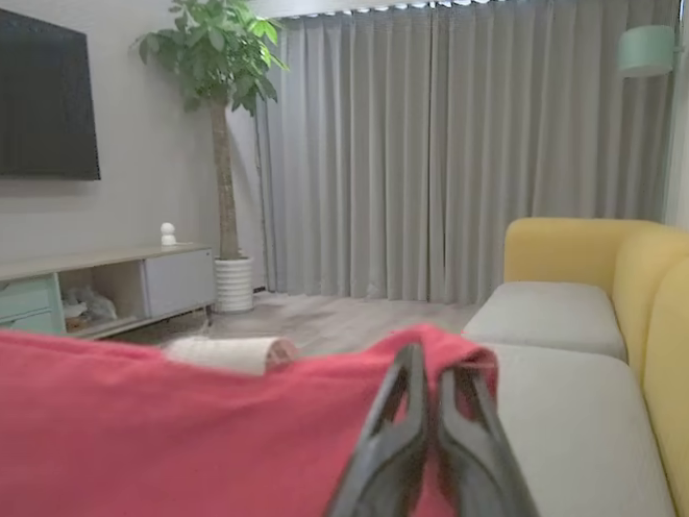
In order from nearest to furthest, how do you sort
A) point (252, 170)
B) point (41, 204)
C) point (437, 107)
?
point (41, 204)
point (437, 107)
point (252, 170)

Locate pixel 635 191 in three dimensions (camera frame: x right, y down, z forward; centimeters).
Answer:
(185.7, -44.6, 309.9)

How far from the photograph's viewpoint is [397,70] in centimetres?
367.1

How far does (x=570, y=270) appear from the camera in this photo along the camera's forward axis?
2.545 meters

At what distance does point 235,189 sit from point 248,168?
12.54 inches

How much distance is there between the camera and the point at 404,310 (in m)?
3.477

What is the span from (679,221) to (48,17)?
3266 millimetres

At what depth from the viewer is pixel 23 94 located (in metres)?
2.523

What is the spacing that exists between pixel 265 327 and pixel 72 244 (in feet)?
3.422

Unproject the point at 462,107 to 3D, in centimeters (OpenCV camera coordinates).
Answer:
(80.1, -101.7, 350.8)

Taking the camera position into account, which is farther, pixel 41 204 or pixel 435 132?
pixel 435 132

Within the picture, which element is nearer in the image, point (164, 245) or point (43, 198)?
point (43, 198)

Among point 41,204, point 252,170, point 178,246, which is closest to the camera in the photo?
point 41,204

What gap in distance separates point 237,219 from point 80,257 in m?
1.364

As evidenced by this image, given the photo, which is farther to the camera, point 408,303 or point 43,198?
point 408,303

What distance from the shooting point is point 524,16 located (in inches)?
129.50

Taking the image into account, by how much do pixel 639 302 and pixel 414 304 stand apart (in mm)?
2273

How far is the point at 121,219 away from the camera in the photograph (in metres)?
3.083

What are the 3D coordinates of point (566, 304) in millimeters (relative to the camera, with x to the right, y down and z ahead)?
(913, 185, 2001)

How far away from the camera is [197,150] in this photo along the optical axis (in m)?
3.628

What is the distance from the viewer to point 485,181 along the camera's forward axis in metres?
3.493

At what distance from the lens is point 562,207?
329.4 centimetres

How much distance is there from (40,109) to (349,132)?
1.909 metres
